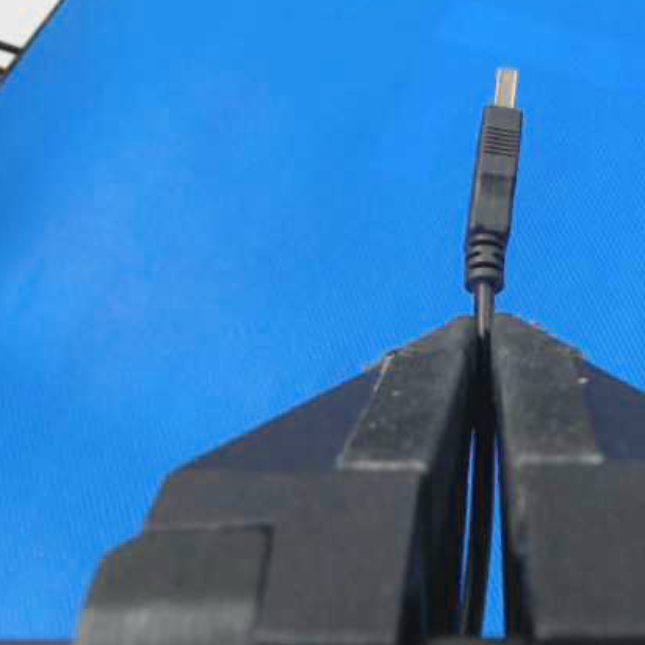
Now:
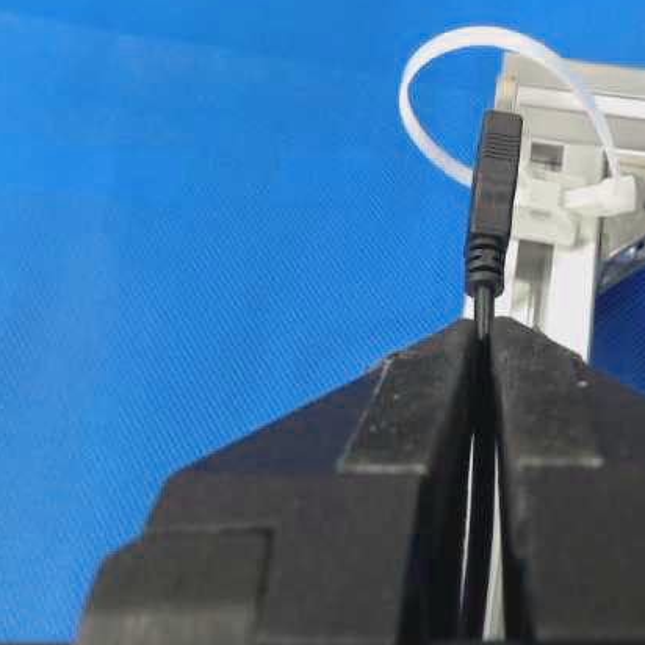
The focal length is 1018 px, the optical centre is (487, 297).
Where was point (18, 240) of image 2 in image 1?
[539, 117]
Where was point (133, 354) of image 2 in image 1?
[644, 234]
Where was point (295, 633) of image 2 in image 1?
on the gripper
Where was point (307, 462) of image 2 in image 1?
on the gripper
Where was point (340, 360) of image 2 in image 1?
out of view
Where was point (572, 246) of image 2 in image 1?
out of view
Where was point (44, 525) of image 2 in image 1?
hidden
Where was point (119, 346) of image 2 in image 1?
[631, 225]
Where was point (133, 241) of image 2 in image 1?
[641, 136]
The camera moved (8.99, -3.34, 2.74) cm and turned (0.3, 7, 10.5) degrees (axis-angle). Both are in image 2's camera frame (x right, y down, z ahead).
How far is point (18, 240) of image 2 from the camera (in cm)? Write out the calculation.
In image 1: (539, 117)
Lens distortion: small
Without the rotation = (539, 117) rotated by (-0.3, -7, -10.5) degrees = (382, 127)
Parallax in x = 382 - 18 = 364 px
Pixels from centre = 382 - 487 = -105 px
Depth = (focal length · move right - pixels from centre · move ahead) / parallax = (1018 · 8.99 - (-105) · 2.74) / 364 = (9151.82 - (-287.7)) / 364 = 9439.52 / 364 = 25.9 cm
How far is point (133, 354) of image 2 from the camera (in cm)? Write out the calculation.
In image 1: (644, 234)
Lens distortion: small
Without the rotation = (644, 234) rotated by (-0.3, -7, -10.5) degrees = (506, 224)
Parallax in x = 506 - 133 = 373 px
Pixels from centre = 506 - 487 = 19 px
Depth = (focal length · move right - pixels from centre · move ahead) / parallax = (1018 · 8.99 - 19 · 2.74) / 373 = (9151.82 - 52.06) / 373 = 9099.76 / 373 = 24.4 cm
